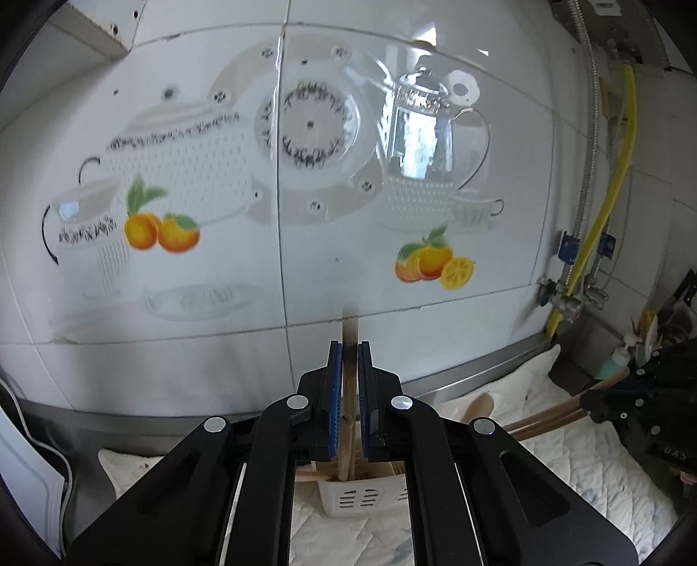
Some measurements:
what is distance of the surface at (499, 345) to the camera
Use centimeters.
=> roughly 36.0 cm
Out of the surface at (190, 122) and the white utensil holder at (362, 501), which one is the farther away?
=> the white utensil holder at (362, 501)
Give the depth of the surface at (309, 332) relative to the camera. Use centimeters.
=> roughly 23.7 cm
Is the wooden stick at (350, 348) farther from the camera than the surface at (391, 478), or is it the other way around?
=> the surface at (391, 478)
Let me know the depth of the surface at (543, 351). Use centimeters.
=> roughly 38.7 cm
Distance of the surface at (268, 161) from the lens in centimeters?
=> roughly 16.7 cm
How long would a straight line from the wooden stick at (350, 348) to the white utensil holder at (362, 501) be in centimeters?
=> roughly 20.3 cm
